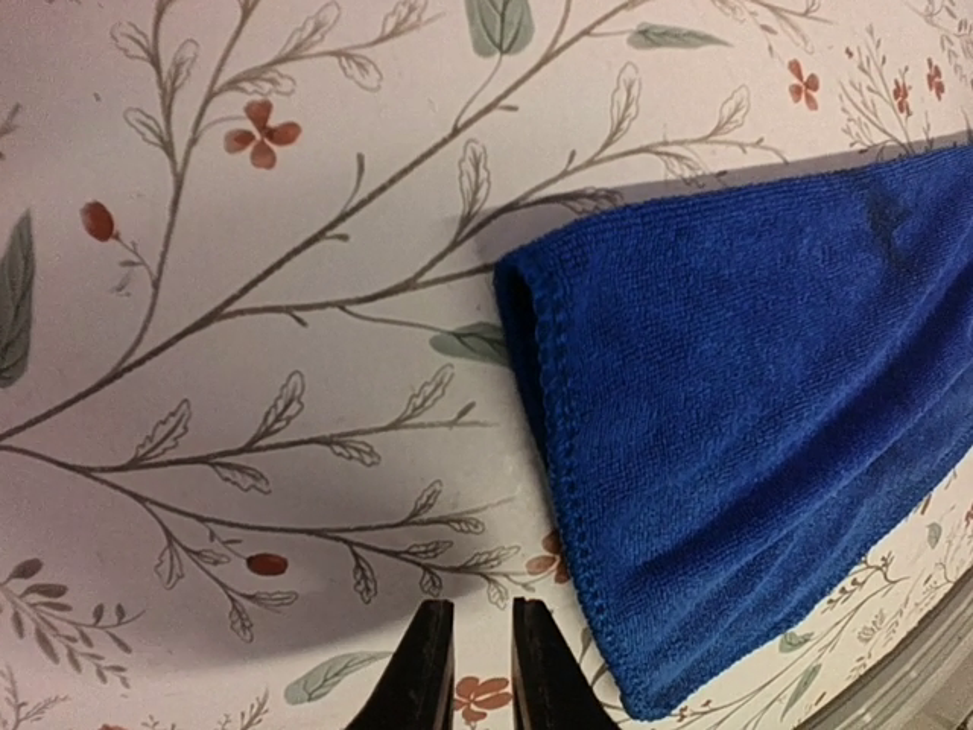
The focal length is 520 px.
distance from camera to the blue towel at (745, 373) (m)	0.108
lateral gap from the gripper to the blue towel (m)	right 0.059
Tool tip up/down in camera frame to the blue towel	up
